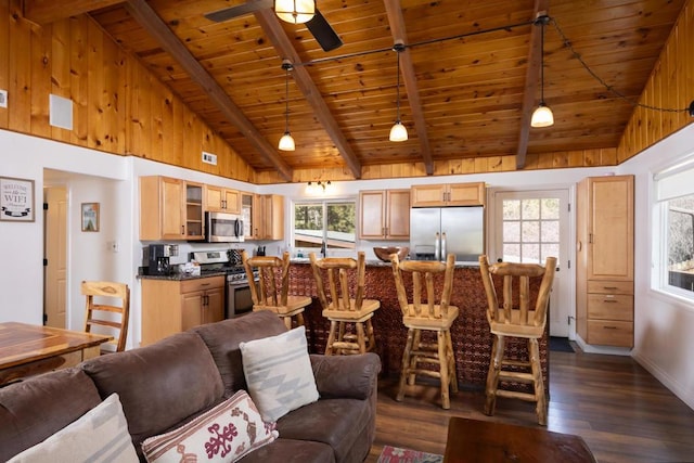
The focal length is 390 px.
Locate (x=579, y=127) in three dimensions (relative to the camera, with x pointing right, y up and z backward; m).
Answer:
(2.78, 1.25, -4.66)

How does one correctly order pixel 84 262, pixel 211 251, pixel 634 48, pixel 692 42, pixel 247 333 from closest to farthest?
pixel 247 333 → pixel 692 42 → pixel 634 48 → pixel 84 262 → pixel 211 251

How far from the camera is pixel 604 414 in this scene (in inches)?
114

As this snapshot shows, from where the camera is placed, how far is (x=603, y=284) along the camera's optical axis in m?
4.36

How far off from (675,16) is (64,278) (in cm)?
729

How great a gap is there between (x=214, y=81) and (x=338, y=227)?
2.83m

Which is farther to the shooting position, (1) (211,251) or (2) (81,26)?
(1) (211,251)

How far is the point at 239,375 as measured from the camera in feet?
6.64

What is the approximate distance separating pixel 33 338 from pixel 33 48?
9.56 ft

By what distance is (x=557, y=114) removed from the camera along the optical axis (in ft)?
14.8

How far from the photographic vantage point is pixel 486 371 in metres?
3.31

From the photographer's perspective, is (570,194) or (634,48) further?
(570,194)

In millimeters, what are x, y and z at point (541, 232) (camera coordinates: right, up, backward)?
(2617, -15, -5238)

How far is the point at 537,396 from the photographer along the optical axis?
2736 mm

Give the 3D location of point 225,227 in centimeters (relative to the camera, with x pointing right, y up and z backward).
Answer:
(-172, 6, -550)

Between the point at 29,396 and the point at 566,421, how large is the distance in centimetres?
312

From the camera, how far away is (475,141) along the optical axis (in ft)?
17.0

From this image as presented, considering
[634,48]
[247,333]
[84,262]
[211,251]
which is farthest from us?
[211,251]

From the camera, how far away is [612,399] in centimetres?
315

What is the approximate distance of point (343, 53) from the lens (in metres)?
4.12

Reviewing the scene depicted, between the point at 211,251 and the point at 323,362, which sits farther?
the point at 211,251

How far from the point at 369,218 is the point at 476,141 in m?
1.84

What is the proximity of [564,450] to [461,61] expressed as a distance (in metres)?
3.59
